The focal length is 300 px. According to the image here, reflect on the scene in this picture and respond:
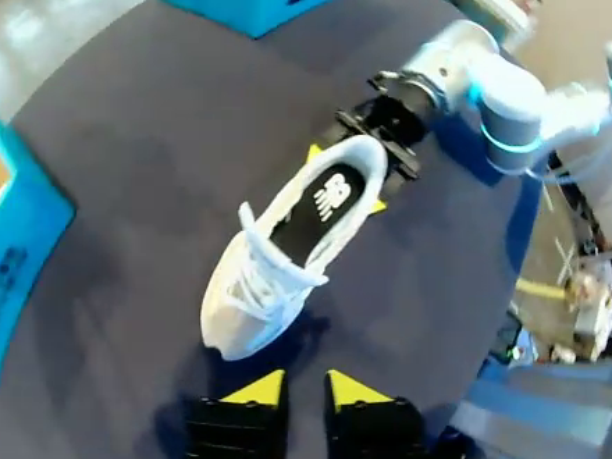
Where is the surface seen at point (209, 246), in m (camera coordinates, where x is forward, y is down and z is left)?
(0.354, 0.020, 0.121)

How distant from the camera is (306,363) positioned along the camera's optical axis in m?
0.34

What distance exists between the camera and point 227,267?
30.2 centimetres

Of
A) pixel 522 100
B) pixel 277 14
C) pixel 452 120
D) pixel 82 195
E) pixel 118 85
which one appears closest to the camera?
pixel 522 100

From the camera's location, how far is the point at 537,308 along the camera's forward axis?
1.35 m

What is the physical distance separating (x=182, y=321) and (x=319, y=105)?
368 millimetres

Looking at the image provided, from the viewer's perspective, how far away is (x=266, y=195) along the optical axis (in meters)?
0.38

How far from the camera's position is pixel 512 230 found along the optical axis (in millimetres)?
458

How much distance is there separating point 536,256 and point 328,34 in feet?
5.76

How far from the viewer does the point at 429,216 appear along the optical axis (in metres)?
0.42

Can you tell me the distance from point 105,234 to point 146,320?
0.13m

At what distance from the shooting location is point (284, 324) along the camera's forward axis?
281 mm

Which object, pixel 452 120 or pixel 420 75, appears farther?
pixel 452 120

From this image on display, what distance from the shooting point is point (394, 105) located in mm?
295

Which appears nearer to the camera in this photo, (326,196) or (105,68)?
(326,196)

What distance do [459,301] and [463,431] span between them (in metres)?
0.55

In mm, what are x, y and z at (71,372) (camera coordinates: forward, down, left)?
(274, 186, 328)

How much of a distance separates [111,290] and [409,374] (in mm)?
422

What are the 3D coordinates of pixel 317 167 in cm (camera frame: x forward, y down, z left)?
(33.1, -7.1, -1.3)

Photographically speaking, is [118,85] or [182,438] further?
[118,85]

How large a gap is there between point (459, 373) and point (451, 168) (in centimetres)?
33.8

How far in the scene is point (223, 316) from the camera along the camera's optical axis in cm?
27.2

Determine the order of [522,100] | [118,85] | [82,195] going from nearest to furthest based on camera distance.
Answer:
[522,100] → [82,195] → [118,85]
